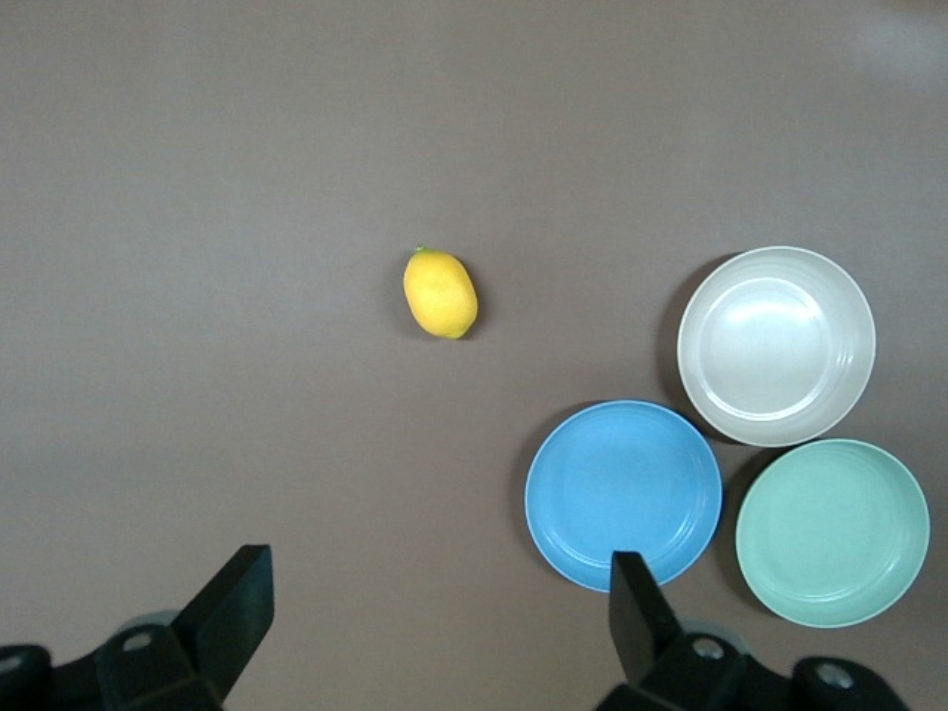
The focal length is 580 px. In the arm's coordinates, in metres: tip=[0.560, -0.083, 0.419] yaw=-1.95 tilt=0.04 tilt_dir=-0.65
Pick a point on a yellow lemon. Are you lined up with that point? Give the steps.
Yellow lemon: pixel (442, 294)
Where the gripper would land: (465, 402)
Gap right in the image ≈ -0.018 m
Gap up in the image ≈ 0.106 m
Image right, in the arm's axes = (cos(yaw), sin(yaw)) = (cos(-1.95), sin(-1.95)) = (-0.370, -0.929)
Image up, in the arm's axes = (-sin(yaw), cos(yaw)) = (0.929, -0.370)
Move = gap right * image right + gap up * image up = -0.018 * (-0.370, -0.929) + 0.106 * (0.929, -0.370) = (0.105, -0.022) m
Target = tip + move = (0.560, -0.083) + (0.105, -0.022) = (0.665, -0.105) m
Length of the move = sqrt(0.105^2 + (-0.022)^2) = 0.107 m
Lined up (within 0.02 m)? 0.107 >= 0.02, so no
